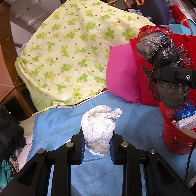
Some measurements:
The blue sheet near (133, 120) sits 37.5 centimeters from the camera.
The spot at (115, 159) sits 6.5 centimeters from the camera.
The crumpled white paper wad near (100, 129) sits 9.0 centimeters from the camera.
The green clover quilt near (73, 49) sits 87.9 centimeters from the camera.
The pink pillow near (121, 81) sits 49.5 centimeters from the camera.
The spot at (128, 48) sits 45.1 centimeters from the camera.
